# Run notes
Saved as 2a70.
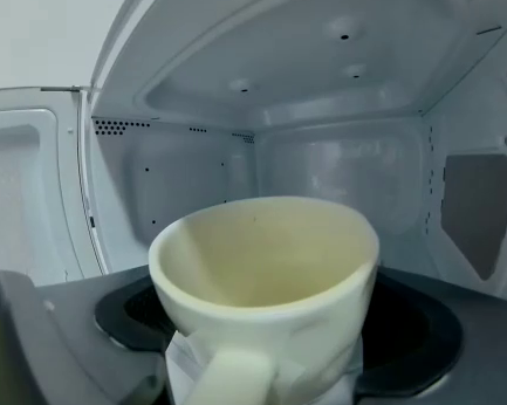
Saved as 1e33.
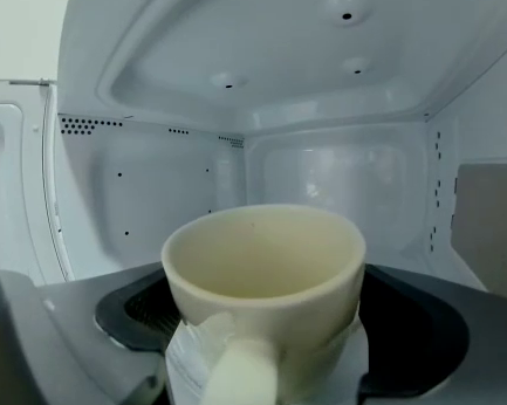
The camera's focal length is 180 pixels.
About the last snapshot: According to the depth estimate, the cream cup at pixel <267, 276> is 11 cm from the camera.
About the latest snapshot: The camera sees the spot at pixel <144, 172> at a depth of 18 cm.
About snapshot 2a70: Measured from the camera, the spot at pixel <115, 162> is 15 cm away.
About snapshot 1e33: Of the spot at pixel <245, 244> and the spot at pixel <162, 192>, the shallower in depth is the spot at pixel <245, 244>.
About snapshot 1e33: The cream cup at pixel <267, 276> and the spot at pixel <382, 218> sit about 21 cm from each other.
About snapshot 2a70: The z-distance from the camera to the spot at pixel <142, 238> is 19 cm.
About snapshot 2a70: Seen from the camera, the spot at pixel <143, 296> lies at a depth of 7 cm.
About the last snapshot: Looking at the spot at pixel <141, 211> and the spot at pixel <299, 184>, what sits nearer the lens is the spot at pixel <141, 211>.
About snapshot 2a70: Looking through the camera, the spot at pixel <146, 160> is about 18 cm away.
